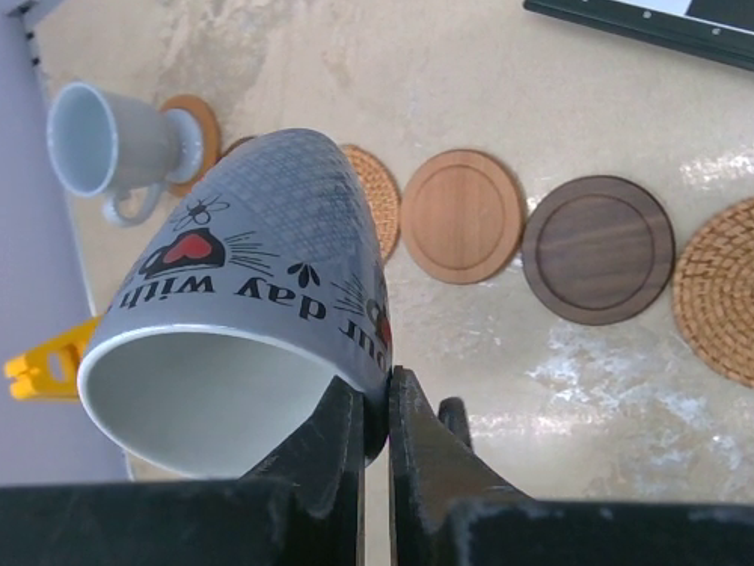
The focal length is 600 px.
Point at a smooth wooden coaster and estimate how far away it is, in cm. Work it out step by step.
Pixel: (460, 215)
Opposite edges: (462, 151), (462, 283)
Size in the image = 283 - 151 = 132 px
Physical size: about 8.7 cm
Depth = focal length * physical size / size in the image = 600 * 8.7 / 132 = 39.5 cm
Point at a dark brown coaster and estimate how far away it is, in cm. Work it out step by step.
Pixel: (599, 240)
Opposite edges: (522, 251), (674, 251)
Size in the image = 674 - 522 = 152 px
Physical size: about 8.8 cm
Depth = focal length * physical size / size in the image = 600 * 8.8 / 152 = 34.7 cm
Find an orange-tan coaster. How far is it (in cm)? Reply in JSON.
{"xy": [189, 104], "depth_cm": 51.9}
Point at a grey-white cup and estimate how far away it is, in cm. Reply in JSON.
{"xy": [254, 301], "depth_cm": 11.3}
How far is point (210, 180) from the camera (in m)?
0.148
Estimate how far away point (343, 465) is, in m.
0.085
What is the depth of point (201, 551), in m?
0.032
